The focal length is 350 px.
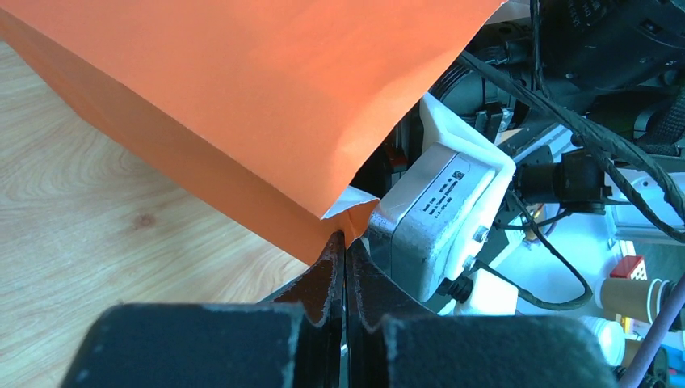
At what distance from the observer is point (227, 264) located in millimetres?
322

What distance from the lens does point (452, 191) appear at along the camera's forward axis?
0.12 meters

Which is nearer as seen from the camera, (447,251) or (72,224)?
(447,251)

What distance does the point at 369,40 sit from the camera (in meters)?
0.12

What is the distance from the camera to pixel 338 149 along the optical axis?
0.357 feet

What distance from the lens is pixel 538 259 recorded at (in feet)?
1.97

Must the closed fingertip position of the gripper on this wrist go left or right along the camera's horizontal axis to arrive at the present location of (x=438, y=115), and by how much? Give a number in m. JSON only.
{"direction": "right", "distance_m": 0.036}

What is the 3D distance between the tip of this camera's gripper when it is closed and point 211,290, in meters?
0.22

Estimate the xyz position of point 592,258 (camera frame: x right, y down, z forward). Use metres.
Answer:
(0.503, 0.126, 0.714)

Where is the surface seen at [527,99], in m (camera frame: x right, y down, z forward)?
(0.085, -0.047, 0.165)

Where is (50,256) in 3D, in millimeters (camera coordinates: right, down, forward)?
(-219, 43, 253)

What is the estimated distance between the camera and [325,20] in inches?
4.55

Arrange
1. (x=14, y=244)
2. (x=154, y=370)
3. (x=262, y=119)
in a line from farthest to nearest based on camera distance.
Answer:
(x=14, y=244), (x=262, y=119), (x=154, y=370)

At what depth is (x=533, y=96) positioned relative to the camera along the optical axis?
16.4cm

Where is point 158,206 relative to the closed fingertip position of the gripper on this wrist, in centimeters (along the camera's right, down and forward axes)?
(-15.9, -1.0, 14.2)

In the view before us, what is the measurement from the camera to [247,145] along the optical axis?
0.361ft

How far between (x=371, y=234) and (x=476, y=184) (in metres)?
0.04

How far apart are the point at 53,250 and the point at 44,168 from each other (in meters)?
0.06

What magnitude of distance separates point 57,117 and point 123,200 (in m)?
0.07

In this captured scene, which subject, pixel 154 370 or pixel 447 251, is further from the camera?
pixel 447 251

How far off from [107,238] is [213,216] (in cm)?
8.2

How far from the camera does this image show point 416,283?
118mm

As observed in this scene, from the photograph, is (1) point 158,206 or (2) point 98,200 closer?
(2) point 98,200

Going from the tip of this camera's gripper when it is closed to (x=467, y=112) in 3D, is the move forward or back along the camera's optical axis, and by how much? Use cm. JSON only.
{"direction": "forward", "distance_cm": 2.3}

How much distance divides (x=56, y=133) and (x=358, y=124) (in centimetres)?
26.5

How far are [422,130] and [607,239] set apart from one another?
2.696ft

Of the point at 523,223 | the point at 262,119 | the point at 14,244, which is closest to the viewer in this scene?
the point at 262,119
